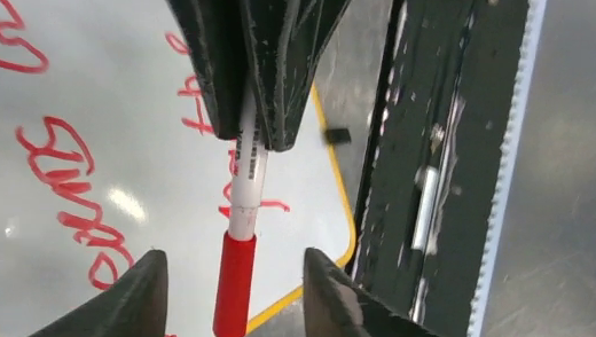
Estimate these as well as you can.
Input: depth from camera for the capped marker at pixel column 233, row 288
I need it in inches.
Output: 6.4 in
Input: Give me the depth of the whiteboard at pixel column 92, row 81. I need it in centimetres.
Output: 24.2 cm
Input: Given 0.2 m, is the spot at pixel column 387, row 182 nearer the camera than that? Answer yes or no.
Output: no
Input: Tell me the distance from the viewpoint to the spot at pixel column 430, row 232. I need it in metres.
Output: 0.442 m
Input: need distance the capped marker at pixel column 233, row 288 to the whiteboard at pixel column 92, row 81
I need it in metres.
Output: 0.141 m
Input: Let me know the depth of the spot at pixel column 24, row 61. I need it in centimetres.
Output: 21.6 cm
